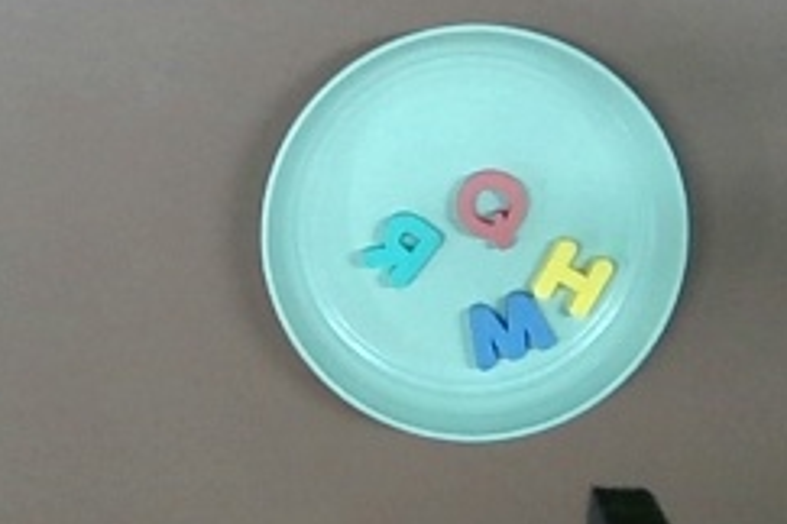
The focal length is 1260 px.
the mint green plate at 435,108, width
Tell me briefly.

About 19.8 centimetres across.

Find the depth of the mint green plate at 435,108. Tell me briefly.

Looks like 60.2 centimetres.

